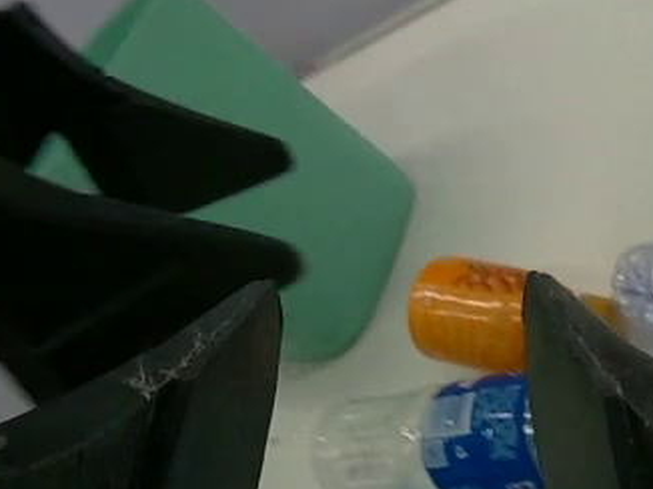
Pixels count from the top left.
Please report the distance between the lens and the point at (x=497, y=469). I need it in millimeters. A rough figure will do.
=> 371 mm.
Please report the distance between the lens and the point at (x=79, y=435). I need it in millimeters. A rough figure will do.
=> 83 mm.
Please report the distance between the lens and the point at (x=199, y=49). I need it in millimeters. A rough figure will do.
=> 542 mm.
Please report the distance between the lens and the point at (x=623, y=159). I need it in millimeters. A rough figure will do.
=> 479 mm.
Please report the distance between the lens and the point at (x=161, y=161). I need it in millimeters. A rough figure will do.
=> 331 mm.
